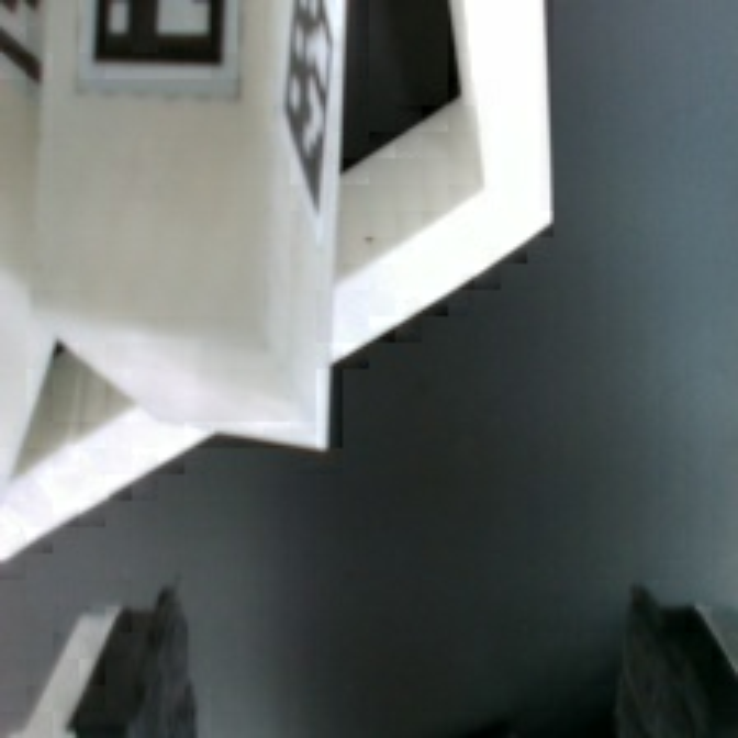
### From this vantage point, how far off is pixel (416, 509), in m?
0.294 meters.

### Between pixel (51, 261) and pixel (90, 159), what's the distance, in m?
0.010 meters.

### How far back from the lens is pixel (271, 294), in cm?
6.9 centimeters.

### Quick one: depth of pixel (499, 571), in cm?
34.1 centimeters.

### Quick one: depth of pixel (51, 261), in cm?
7.3 centimeters.

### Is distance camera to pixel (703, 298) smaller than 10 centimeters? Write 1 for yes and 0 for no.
0

